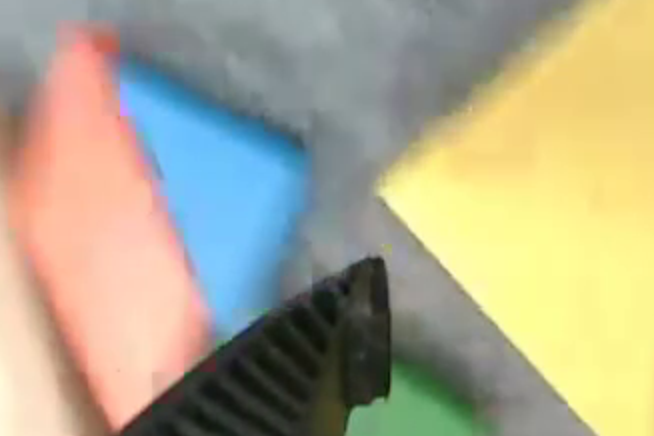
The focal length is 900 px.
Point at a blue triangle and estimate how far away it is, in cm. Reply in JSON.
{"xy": [233, 177], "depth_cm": 14.6}
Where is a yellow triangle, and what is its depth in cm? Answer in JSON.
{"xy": [553, 197], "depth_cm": 14.3}
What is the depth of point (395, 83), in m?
0.150
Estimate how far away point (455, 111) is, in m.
0.150
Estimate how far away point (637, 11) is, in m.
0.138
